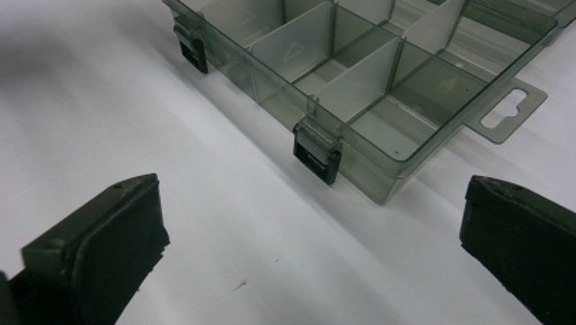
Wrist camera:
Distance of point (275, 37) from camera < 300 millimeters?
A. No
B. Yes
B
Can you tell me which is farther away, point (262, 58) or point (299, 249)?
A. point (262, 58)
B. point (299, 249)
A
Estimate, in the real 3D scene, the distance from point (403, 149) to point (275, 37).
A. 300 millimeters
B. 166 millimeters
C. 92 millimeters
C
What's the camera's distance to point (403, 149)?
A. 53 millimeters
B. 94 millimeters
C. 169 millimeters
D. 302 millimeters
C
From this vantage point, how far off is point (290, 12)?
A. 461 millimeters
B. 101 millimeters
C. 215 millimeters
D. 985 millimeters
C
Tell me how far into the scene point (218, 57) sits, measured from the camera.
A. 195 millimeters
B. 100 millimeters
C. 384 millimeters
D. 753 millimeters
A
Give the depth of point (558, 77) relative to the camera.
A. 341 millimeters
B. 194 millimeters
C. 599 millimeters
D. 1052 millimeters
B
